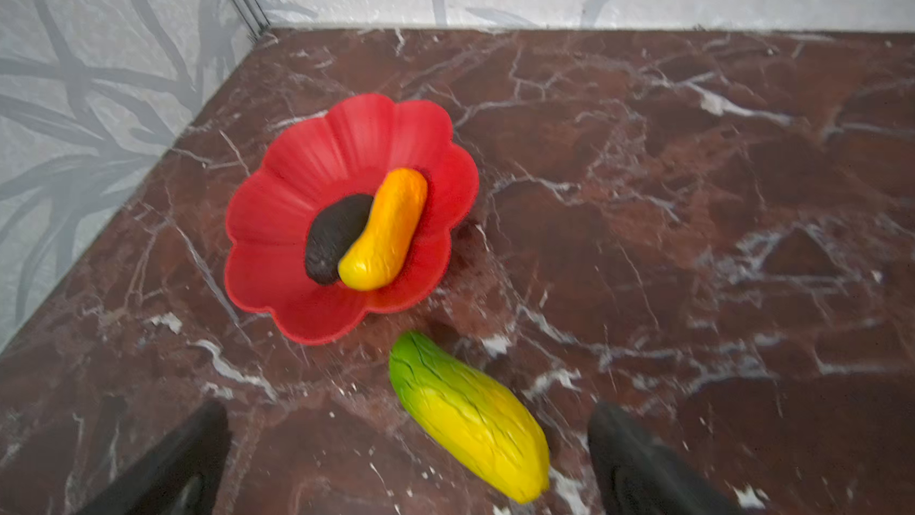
Toward the red fruit bowl at (x=333, y=156) in the image: is the yellow-orange gourd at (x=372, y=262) moved up or down? Answer: up
Is the yellow-orange gourd narrower than 0.9in or not? (Y/N) Answer: N.
Is the dark avocado too wide to be grasped by fingers that can open only to 1in? (Y/N) Answer: Y.
